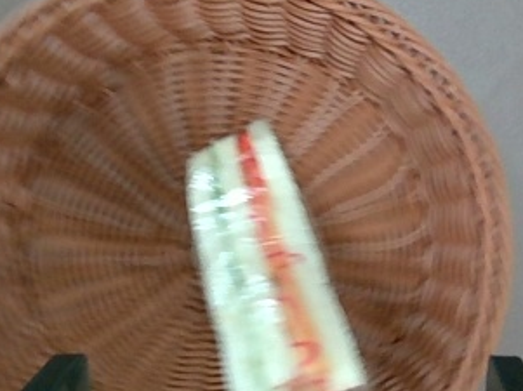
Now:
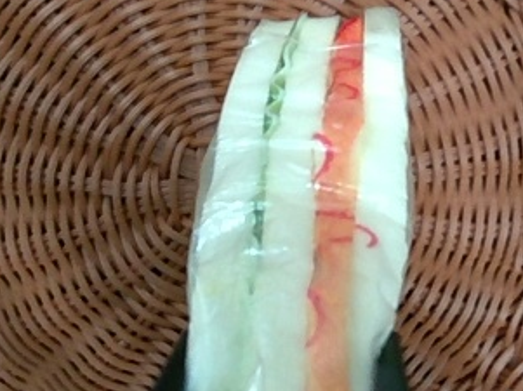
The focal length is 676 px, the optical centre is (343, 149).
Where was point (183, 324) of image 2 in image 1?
[214, 337]
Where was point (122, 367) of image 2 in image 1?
[181, 370]
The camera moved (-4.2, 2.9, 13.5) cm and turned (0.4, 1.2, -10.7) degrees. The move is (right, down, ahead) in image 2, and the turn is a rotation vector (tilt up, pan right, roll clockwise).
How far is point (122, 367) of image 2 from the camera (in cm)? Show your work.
Match in image 1: (181, 370)
Lens distortion: small
Corrected for the turn = (181, 370) rotated by (-0.4, -1.2, 10.7) degrees = (127, 341)
Shift in y = 341 - 367 = -26 px
Pixels from centre = 341 - 149 = 192 px
Depth = (focal length * move down - pixels from centre * move ahead) / shift = (676 * 2.9 - 192 * 13.5) / (-26) = (1960.4 - 2592) / (-26) = -631.6 / (-26) = 24.3 cm
